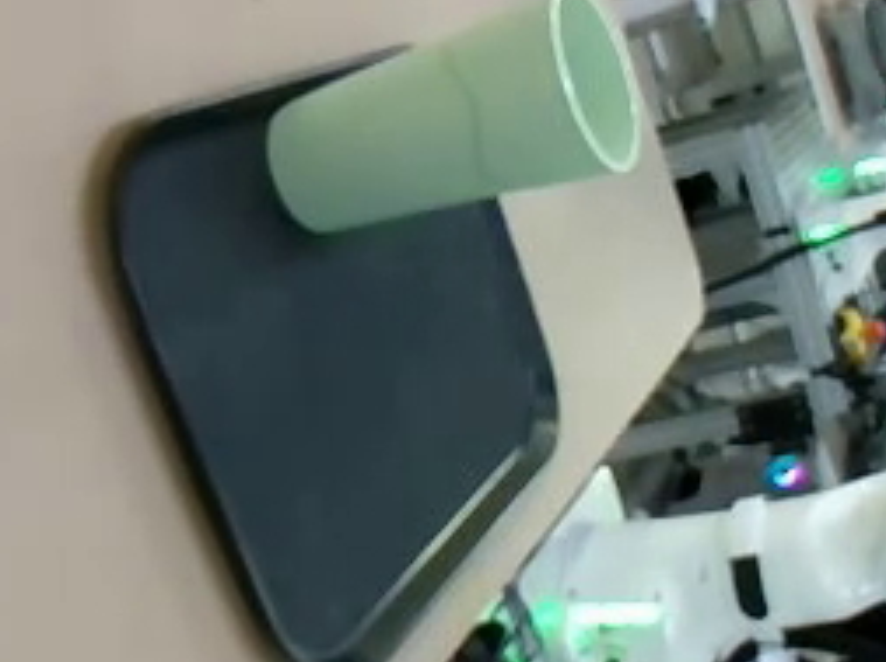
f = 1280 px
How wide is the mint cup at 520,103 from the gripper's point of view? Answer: 69 mm
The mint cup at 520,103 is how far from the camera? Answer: 525 mm
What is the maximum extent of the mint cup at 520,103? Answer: 174 mm
